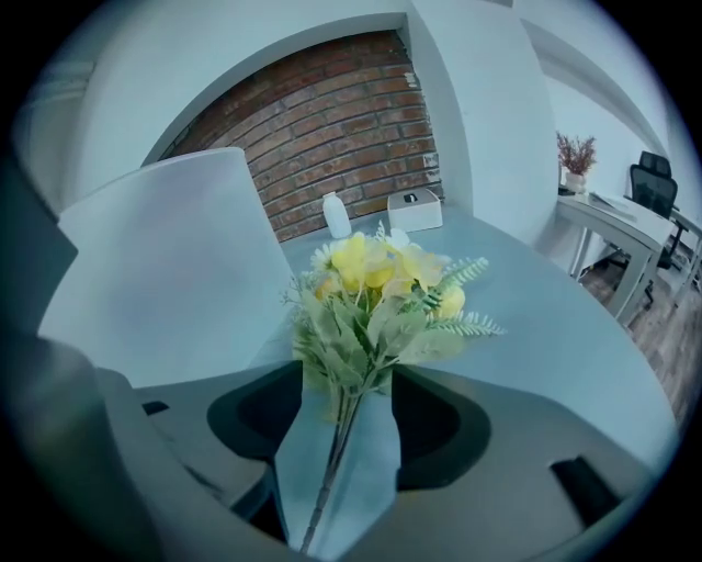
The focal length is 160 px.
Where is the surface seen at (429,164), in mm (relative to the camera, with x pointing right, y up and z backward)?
(282, 413, -489)

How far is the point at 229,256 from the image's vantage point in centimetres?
15.7

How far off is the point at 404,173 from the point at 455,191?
0.621ft

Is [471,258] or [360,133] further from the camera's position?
[360,133]

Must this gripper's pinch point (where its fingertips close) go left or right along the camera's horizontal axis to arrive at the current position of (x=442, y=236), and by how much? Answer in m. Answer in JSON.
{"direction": "right", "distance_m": 0.189}

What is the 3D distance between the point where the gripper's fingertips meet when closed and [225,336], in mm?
137

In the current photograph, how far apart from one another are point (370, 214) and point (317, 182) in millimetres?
228

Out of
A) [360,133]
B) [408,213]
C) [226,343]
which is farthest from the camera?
[360,133]

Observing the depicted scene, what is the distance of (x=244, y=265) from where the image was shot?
174 mm

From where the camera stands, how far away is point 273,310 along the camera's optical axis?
0.711 feet

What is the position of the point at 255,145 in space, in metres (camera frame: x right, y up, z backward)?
(-0.355, 0.497, -0.462)

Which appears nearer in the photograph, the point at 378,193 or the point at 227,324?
the point at 227,324

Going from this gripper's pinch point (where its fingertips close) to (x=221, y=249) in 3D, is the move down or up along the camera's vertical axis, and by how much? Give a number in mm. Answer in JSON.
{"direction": "up", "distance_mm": 84}

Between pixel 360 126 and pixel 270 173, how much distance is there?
36.5 cm

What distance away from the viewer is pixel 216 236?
0.140 metres

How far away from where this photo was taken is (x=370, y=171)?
521 mm

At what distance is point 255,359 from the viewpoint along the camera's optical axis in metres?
0.181

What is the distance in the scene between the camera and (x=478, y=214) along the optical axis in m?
0.401

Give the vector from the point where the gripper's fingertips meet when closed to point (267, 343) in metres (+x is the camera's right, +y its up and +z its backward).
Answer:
(-0.105, -0.032, -0.093)

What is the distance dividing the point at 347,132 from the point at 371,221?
32.4 centimetres

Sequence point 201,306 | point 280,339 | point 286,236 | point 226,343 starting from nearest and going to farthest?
1. point 201,306
2. point 226,343
3. point 280,339
4. point 286,236

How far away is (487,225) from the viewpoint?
0.279 metres

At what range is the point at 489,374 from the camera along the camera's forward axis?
3.87 inches

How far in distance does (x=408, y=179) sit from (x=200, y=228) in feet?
2.042

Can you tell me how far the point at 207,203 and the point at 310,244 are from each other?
15.42 inches

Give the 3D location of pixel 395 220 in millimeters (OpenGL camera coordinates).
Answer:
(99, 131, -348)

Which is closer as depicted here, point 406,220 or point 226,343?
point 226,343
